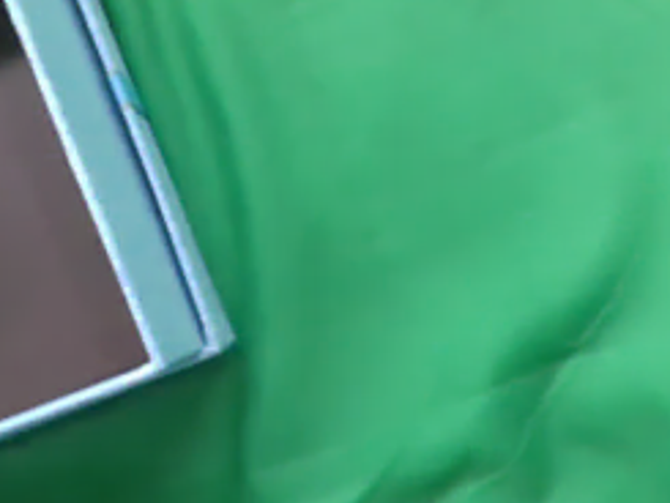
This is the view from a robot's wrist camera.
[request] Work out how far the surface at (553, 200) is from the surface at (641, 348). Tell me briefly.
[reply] Just about 4.8 centimeters.
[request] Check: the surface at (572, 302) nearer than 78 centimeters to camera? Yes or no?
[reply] Yes
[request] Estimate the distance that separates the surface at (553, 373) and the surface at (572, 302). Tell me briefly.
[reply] Roughly 2.1 centimeters.
